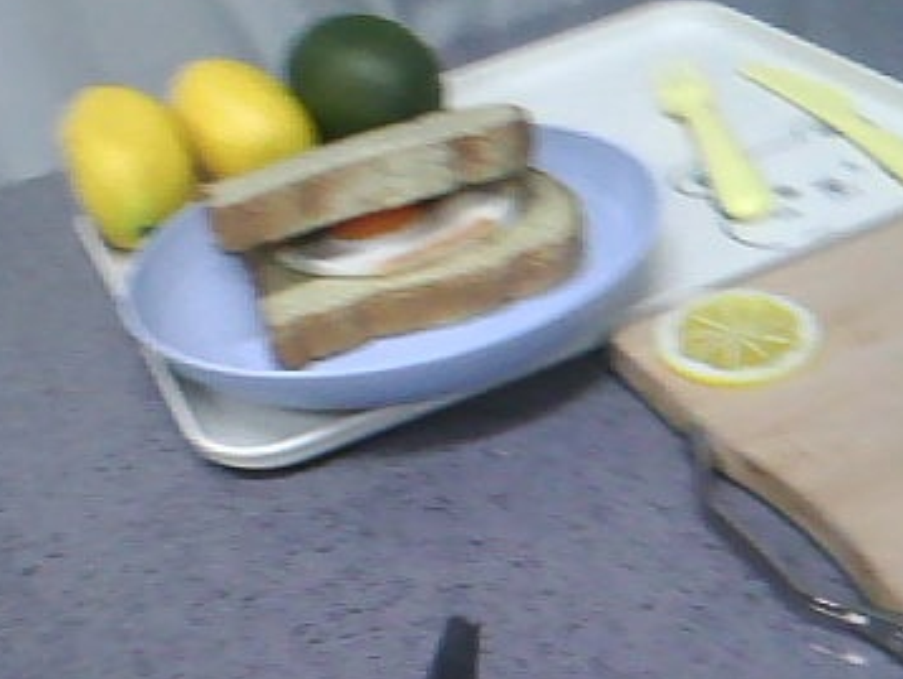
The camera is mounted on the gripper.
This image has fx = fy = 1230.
What is the maximum extent of the bread at <435, 155> (millimeters)? Just the number.
Answer:
131
Let me know the depth of the plate at <187, 306>. (in millimeters) Just the number.
Answer:
536
